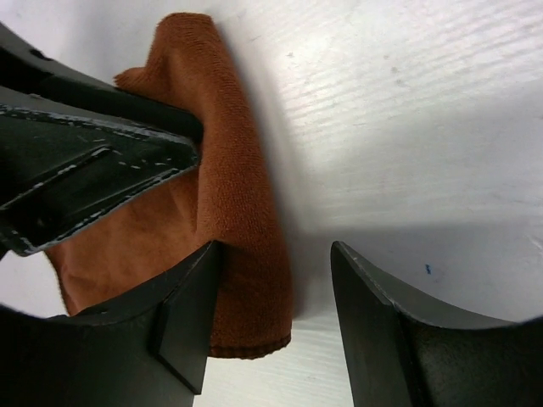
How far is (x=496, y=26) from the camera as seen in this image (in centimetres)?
10.1

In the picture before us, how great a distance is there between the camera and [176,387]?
0.09 m

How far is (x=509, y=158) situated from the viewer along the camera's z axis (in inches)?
4.24

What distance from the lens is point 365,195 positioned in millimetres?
139

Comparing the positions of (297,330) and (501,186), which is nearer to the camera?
(501,186)

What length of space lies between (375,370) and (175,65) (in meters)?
0.14

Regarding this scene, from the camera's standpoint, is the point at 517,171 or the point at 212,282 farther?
the point at 212,282

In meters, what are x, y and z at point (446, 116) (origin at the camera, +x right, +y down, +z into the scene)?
(0.058, -0.032, 0.115)

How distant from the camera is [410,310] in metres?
0.07

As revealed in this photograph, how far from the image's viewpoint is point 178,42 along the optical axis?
0.484 ft

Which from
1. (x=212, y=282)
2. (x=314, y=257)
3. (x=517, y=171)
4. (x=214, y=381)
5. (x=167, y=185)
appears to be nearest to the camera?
(x=517, y=171)

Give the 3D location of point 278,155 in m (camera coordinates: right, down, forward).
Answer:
(0.000, -0.025, 0.158)

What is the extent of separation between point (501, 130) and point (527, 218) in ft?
0.10

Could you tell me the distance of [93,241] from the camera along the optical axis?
0.802 feet

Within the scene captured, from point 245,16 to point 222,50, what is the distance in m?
0.02

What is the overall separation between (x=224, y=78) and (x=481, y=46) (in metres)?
0.10

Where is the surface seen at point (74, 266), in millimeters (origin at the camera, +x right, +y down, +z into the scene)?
(-165, 47, 267)

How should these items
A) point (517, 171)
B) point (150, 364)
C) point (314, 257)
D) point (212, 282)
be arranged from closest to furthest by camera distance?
point (150, 364) → point (517, 171) → point (212, 282) → point (314, 257)

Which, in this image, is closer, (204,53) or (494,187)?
(494,187)

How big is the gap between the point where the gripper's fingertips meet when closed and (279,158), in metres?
0.04

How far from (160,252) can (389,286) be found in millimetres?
156

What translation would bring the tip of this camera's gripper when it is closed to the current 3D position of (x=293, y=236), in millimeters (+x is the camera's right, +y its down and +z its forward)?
(9, -4, 16)

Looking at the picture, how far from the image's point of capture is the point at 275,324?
0.502 ft

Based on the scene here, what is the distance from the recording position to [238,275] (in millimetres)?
147

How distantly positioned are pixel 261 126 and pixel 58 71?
0.304 ft

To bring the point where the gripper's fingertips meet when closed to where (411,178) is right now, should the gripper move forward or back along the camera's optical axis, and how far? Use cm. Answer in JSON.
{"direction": "back", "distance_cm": 2.3}

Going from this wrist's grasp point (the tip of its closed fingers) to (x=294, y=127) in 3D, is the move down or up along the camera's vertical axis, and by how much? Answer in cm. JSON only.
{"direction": "up", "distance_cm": 5.4}
